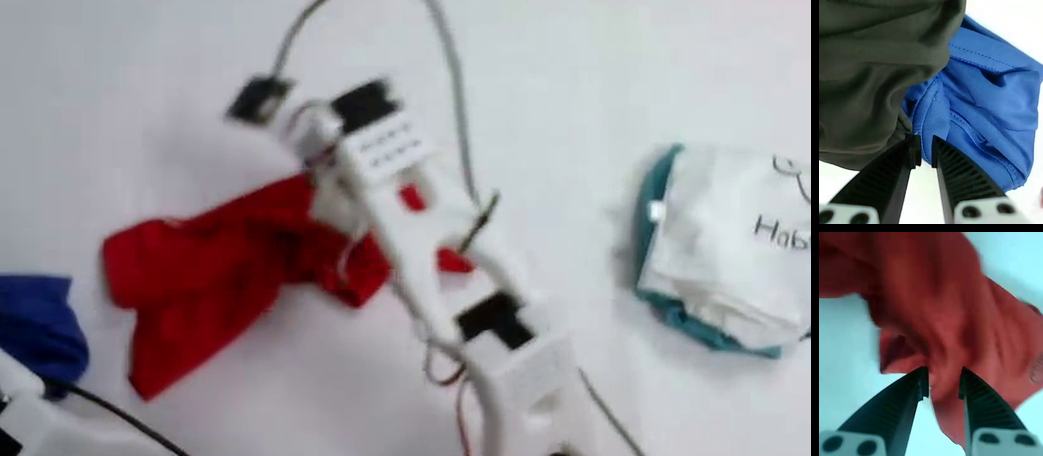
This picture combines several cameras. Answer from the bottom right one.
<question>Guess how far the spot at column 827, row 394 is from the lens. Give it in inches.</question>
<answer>7.8</answer>
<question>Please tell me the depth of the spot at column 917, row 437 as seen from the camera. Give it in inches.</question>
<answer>8.6</answer>
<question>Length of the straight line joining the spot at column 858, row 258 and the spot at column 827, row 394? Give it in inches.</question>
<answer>4.9</answer>
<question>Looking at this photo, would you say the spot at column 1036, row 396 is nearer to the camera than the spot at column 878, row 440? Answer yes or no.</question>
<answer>no</answer>
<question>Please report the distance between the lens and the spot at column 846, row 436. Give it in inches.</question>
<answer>3.0</answer>
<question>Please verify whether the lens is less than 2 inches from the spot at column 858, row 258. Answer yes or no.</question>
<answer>no</answer>
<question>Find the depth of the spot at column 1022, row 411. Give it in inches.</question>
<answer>8.0</answer>
